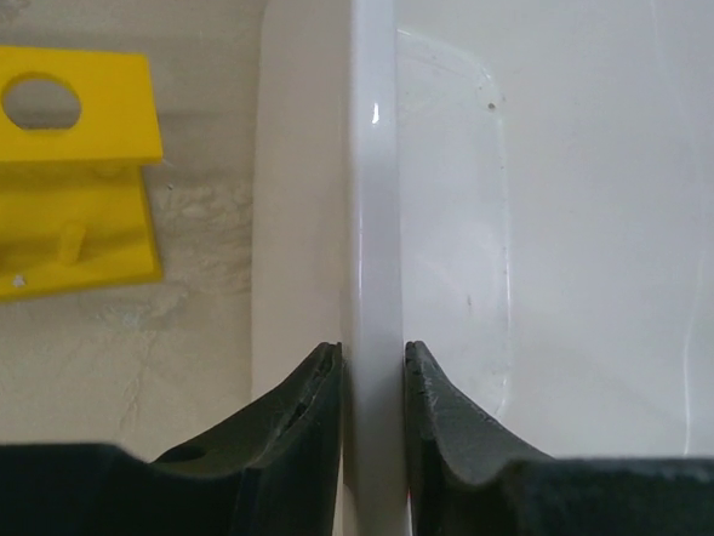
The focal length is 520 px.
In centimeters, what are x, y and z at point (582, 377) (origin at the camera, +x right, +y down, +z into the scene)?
(14.1, 6.8, 31.5)

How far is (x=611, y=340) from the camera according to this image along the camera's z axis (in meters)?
0.300

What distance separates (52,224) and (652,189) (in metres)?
0.310

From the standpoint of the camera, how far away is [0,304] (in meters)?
0.246

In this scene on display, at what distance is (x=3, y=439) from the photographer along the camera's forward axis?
241 millimetres

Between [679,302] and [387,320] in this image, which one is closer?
[387,320]

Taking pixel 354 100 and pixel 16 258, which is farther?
pixel 16 258

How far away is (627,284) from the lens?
0.296 metres

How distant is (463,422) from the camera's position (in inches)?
3.40

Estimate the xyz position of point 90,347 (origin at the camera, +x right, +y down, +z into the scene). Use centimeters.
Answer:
(-12.7, 3.8, 26.0)

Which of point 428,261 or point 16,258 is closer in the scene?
point 16,258

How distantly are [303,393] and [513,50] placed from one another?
34.6cm

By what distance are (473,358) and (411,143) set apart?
15.3cm

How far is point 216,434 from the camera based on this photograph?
84 mm

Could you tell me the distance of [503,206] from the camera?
1.255ft

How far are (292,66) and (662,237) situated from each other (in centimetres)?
21.7

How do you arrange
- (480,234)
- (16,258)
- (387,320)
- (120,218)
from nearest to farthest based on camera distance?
1. (387,320)
2. (16,258)
3. (120,218)
4. (480,234)

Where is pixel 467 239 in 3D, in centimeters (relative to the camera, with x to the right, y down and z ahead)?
(7.9, -2.0, 36.5)

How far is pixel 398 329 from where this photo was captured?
0.128m

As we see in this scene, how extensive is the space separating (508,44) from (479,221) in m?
0.130

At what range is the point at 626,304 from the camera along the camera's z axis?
295 mm

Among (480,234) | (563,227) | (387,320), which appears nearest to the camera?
(387,320)
